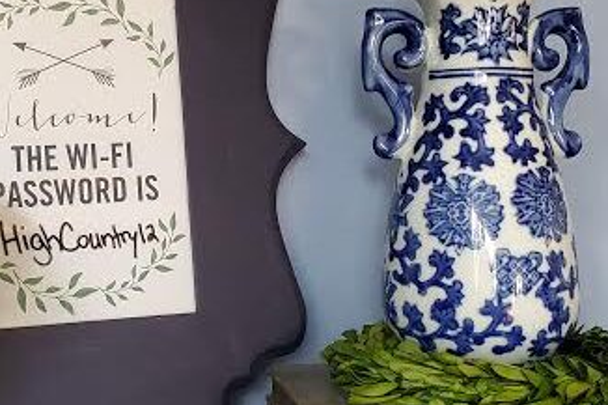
Estimate the real-world distance between the point at <179, 68> and the white printed sign at <71, 148>. (in inches) Digits only. 3.1
Give me the range from the camera to the dark brown wooden plaque. (in inches) Digits only. 33.0
Let me know the depth of the vase handle at <385, 77>. (in inches) Digits only. 31.5
